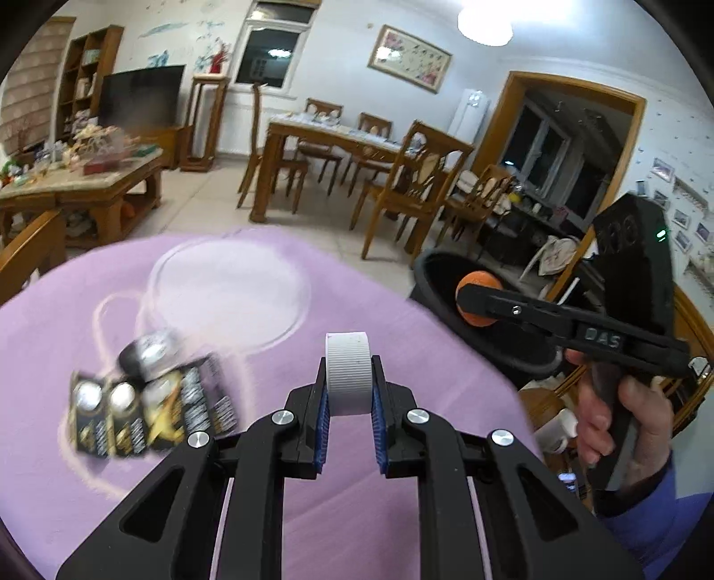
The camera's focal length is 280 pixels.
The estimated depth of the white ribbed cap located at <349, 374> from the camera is nine centimetres.
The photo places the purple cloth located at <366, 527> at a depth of twelve centimetres.
